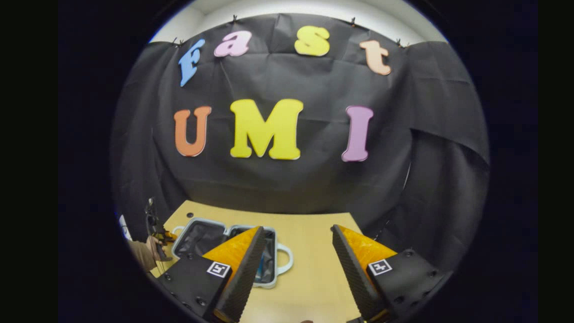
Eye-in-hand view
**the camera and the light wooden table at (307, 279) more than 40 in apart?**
no

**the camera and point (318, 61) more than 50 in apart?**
no

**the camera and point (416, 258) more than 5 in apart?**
no

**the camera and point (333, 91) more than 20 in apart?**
yes

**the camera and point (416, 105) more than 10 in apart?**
yes

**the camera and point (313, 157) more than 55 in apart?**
no

